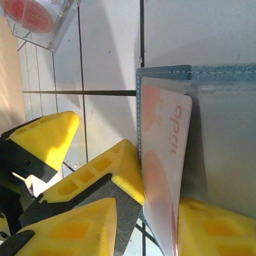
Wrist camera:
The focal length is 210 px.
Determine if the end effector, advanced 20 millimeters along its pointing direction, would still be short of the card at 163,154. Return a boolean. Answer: False
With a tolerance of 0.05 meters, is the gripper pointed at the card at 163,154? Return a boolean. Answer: True
